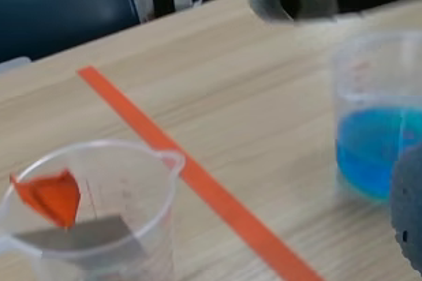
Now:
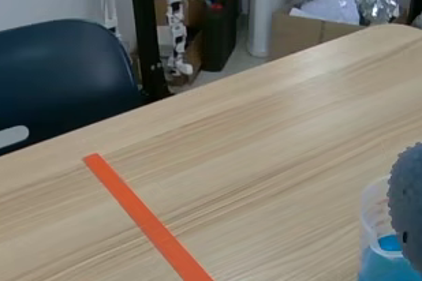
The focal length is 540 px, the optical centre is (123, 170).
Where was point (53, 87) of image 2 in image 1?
[54, 16]
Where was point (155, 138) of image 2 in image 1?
[148, 51]
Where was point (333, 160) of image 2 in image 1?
[326, 58]
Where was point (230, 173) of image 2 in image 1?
[220, 75]
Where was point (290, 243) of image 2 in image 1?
[274, 128]
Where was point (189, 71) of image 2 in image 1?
hidden
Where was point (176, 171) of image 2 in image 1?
[167, 76]
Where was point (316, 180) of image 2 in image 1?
[306, 76]
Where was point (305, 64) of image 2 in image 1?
out of view
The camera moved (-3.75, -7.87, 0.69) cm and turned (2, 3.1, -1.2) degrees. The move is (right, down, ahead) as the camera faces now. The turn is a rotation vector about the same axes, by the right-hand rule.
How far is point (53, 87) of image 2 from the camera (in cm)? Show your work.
Same point in image 1: (54, 16)
Lens distortion: small
Without the rotation = (54, 16) rotated by (-2, -3.1, 1.2) degrees = (28, 33)
Disparity in y = 33 - 87 = -54 px
Pixels from centre = 33 - 170 = -137 px
Depth = (focal length * move down - pixels from centre * move ahead) / disparity = (540 * (-7.87) - (-137) * 0.69) / (-54) = (-4249.8 - (-94.53)) / (-54) = -4155.27 / (-54) = 76.9 cm
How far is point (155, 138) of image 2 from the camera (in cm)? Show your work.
Same point in image 1: (148, 51)
Lens distortion: small
Without the rotation = (148, 51) rotated by (-2, -3.1, 1.2) degrees = (121, 71)
Disparity in y = 71 - 138 = -67 px
Pixels from centre = 71 - 170 = -99 px
Depth = (focal length * move down - pixels from centre * move ahead) / disparity = (540 * (-7.87) - (-99) * 0.69) / (-67) = (-4249.8 - (-68.31)) / (-67) = -4181.49 / (-67) = 62.4 cm
